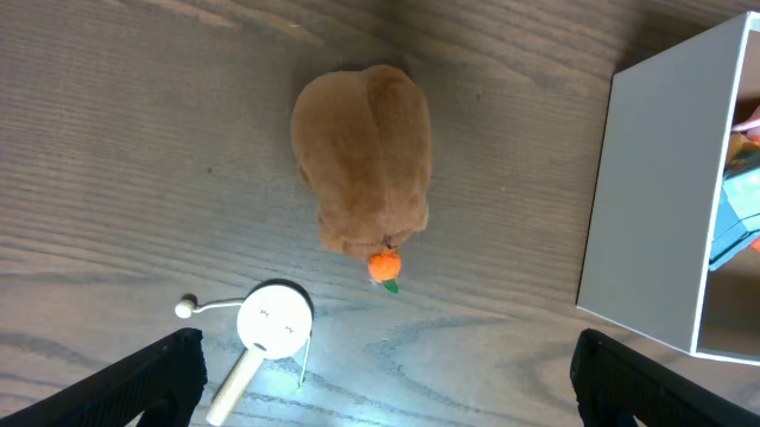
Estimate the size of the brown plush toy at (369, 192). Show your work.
True span ~ 12.3 cm
Edge pixels: (351, 71), (383, 280)
Span in the image = sqrt((383 - 351)**2 + (280 - 71)**2) = 211 px
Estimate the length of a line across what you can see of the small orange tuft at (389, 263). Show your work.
True span ~ 2.0 cm
Edge pixels: (370, 269), (401, 261)
Span in the image = sqrt((401 - 370)**2 + (269 - 261)**2) = 32 px
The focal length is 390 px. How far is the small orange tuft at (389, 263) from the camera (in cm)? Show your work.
Distance from the camera = focal length * true span / span in the image = 390 * 2.0 / 32 = 24.4 cm
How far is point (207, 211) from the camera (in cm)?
26.9
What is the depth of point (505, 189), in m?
0.295
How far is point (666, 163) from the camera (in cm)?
23.4
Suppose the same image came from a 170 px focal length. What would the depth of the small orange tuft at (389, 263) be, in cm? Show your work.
Distance from the camera = focal length * true span / span in the image = 170 * 2.0 / 32 = 10.6 cm
